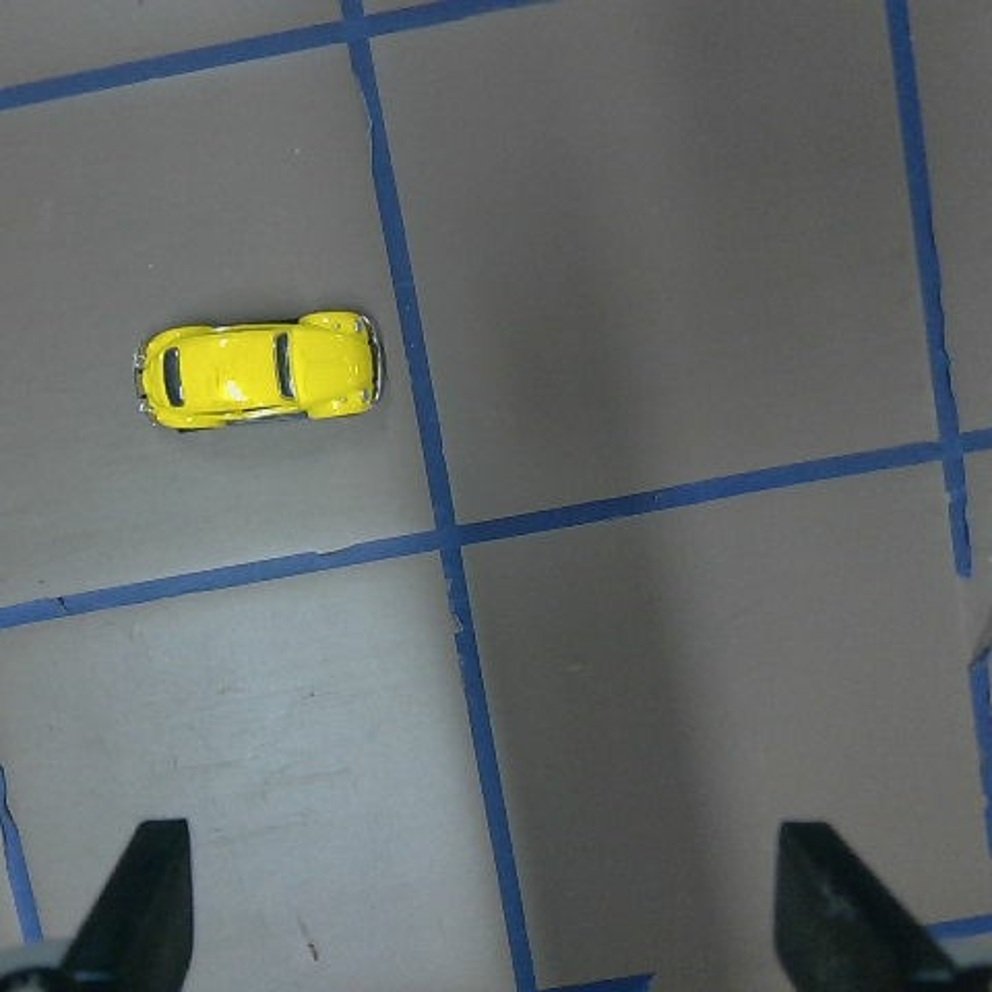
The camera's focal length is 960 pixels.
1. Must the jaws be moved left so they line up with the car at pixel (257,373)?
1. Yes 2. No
1.
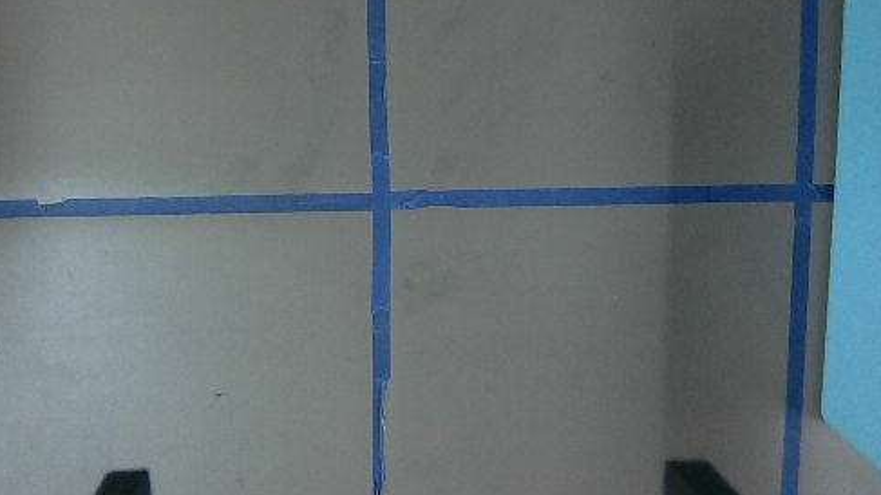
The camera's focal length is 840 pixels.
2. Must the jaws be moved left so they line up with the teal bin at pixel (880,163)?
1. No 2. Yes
1.
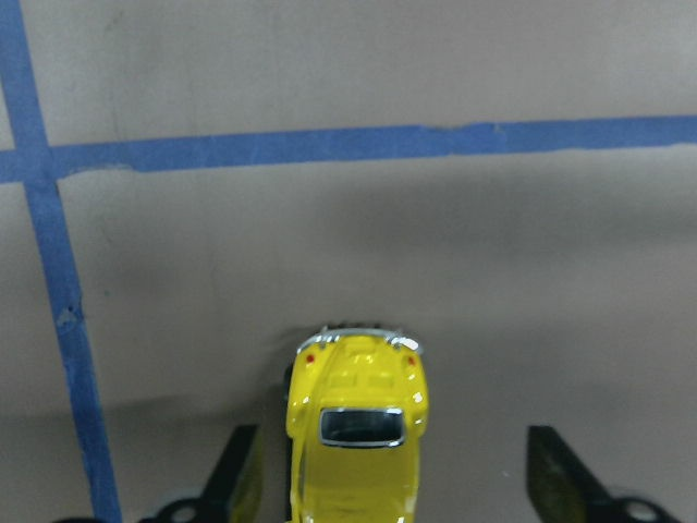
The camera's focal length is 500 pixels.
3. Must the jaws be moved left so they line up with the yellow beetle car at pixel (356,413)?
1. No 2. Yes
2.
